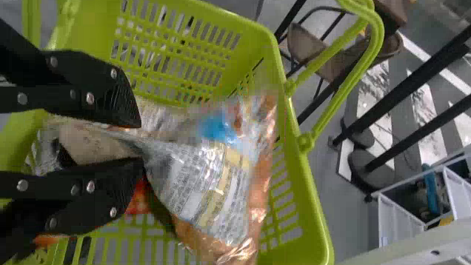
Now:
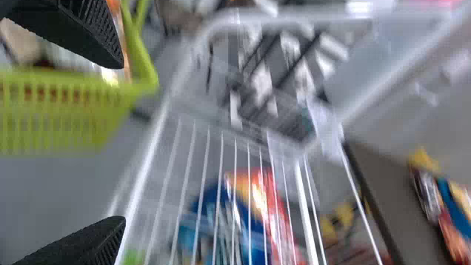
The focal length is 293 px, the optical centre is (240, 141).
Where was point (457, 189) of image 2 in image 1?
out of view
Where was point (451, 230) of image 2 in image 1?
out of view
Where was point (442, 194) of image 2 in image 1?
out of view
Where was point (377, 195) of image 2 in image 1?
out of view
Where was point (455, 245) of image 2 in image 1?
out of view
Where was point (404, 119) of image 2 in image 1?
out of view
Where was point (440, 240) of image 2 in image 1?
out of view
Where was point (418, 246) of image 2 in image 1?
out of view
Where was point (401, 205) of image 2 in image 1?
out of view
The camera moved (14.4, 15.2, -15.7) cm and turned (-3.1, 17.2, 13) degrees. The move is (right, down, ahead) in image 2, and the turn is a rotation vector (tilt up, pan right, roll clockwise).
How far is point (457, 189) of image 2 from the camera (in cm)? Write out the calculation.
In image 1: out of view, so can't triangulate
Estimated depth ~ 117.3 cm
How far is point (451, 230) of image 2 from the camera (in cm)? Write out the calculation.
In image 1: out of view, so can't triangulate
Estimated depth ~ 104.8 cm
